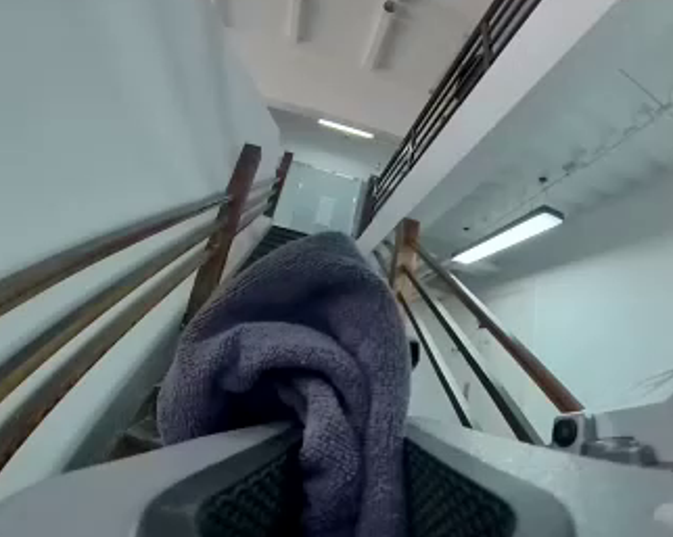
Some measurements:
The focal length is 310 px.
1. Which lies at the greater depth: the point at column 222, row 47 or the point at column 145, row 63?
point at column 222, row 47
2. Which is nearer to us in this shot, the point at column 184, row 86 or the point at column 494, row 193?
point at column 184, row 86
3. How far away does the point at column 408, row 9 sit from the point where this was shot (metres)?
3.96
4. Does the point at column 327, row 103 sit beyond the 10 m mark from the camera? Write 1 for yes and 0 for no.
0
5. The point at column 88, row 193 — depth (metres)?
0.81
